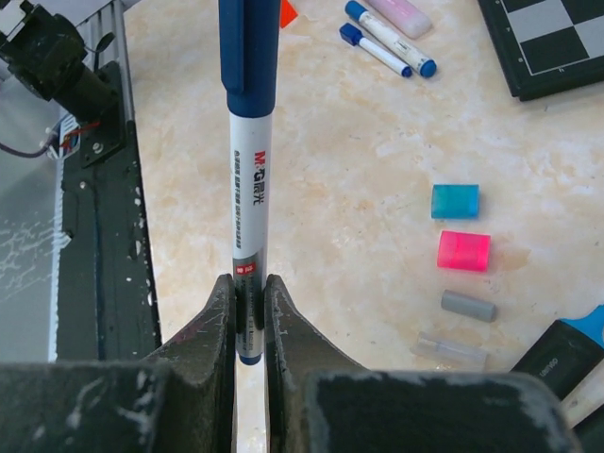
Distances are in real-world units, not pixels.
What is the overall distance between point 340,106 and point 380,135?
59 millimetres

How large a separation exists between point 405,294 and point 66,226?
396 millimetres

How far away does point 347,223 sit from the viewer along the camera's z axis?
0.339 m

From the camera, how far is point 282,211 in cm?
36.8

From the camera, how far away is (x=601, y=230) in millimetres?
271

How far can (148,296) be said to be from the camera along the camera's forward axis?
37.7cm

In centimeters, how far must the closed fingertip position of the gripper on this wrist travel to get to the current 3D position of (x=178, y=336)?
6.0

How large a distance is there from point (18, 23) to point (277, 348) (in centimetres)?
51.0

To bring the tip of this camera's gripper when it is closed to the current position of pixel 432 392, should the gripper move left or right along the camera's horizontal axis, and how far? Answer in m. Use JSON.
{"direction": "right", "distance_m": 0.028}

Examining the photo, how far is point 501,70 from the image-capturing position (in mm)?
352

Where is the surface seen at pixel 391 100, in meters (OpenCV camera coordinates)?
(0.080, -0.114, 0.380)

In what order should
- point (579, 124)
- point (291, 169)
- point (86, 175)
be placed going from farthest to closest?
1. point (86, 175)
2. point (291, 169)
3. point (579, 124)

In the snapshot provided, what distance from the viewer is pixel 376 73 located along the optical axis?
40.2 centimetres

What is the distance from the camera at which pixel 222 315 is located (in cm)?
10.1

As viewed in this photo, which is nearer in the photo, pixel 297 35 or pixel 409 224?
pixel 409 224

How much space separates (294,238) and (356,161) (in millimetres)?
86

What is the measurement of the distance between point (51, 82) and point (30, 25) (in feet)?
0.200

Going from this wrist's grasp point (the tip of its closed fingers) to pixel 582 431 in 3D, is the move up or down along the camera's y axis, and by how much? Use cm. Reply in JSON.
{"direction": "down", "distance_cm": 8.3}

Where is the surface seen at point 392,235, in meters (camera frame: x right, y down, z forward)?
(0.068, 0.007, 0.320)

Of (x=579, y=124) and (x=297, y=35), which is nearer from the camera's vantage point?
(x=579, y=124)

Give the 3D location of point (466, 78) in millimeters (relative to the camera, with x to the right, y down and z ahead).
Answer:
(139, -126, 360)

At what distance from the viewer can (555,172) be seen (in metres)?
0.298

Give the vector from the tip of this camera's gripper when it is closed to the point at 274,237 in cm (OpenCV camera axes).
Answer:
(-0.8, -1.2, 21.1)

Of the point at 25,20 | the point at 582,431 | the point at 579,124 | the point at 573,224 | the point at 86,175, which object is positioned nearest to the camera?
the point at 582,431

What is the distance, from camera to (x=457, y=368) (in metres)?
0.260

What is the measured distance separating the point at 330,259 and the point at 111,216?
0.270 m
